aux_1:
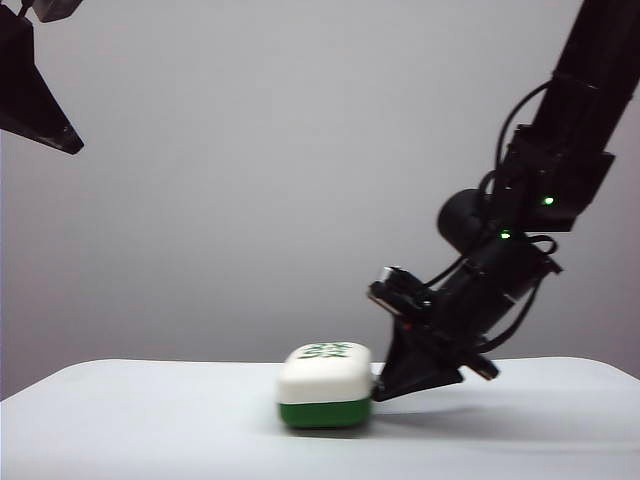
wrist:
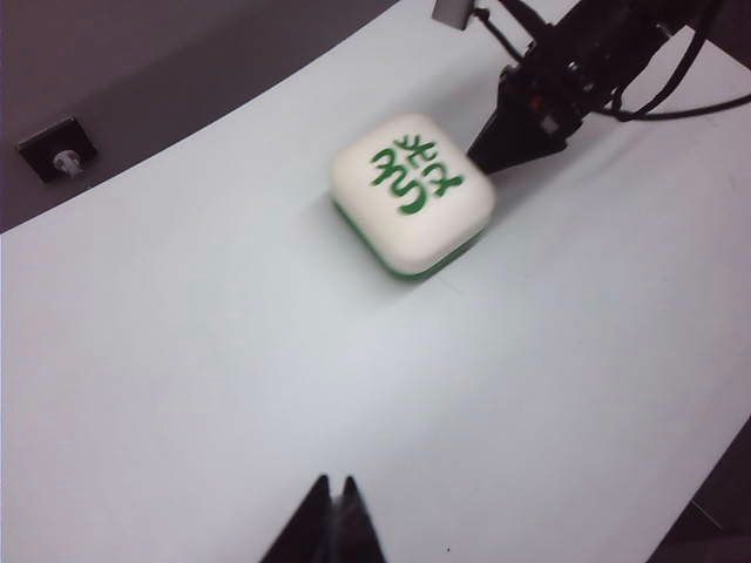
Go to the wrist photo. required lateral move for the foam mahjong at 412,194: Right.
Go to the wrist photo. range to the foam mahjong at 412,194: 35 centimeters.
